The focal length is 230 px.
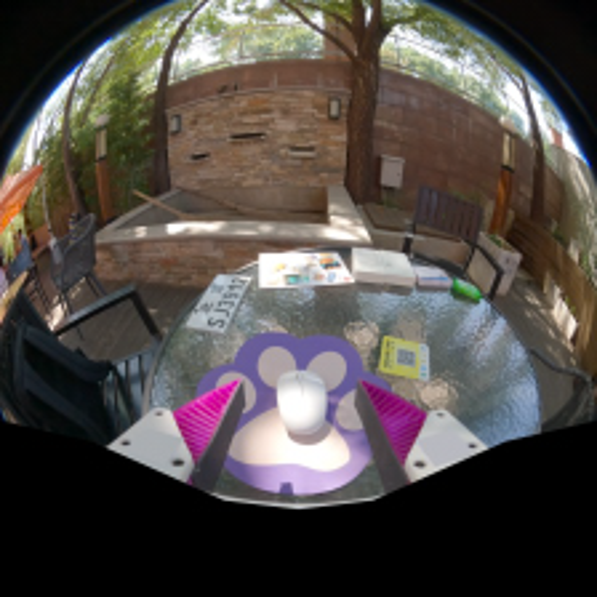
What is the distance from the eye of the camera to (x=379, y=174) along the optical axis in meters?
2.852

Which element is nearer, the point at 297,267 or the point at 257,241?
the point at 297,267

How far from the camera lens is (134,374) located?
0.601 meters

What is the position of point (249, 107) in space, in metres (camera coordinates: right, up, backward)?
(-0.652, 2.492, -2.226)

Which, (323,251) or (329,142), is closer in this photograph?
(323,251)

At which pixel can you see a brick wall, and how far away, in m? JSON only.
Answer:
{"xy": [267, 134], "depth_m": 2.475}

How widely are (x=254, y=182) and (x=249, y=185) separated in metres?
0.087

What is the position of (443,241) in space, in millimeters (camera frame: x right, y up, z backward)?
(1538, 600, -2076)

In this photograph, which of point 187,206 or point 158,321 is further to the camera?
point 187,206

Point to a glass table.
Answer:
(201, 334)

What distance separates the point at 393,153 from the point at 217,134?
97.32 inches

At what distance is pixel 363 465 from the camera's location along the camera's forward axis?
0.215 meters

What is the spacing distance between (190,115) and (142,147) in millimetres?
819

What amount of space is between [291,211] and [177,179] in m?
1.898

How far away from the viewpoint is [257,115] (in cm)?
230.3

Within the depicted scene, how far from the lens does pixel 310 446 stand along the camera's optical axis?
0.239m

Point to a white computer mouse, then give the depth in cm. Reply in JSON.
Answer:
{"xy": [302, 406], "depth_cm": 23.7}

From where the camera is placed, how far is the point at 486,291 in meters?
1.767

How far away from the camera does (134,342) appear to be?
4.017 ft

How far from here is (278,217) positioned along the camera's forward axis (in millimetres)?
2867
